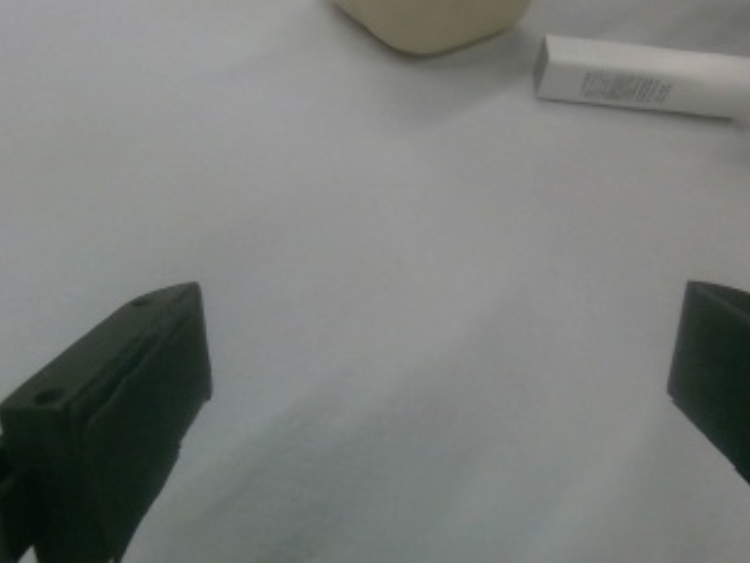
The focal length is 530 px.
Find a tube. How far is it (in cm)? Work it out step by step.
Position in the image: (651, 78)
Opposite edges: (648, 110), (656, 48)
Span in pixels = sqrt((656 - 648)**2 + (110 - 48)**2) = 63 px
Actual span ~ 2.5 cm
Depth = focal length * actual span / span in pixels = 530 * 2.5 / 63 = 21.0 cm
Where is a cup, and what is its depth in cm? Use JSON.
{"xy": [433, 10], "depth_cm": 20.4}
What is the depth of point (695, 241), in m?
0.18
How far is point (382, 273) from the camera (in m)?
0.16
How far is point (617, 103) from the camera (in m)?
0.22
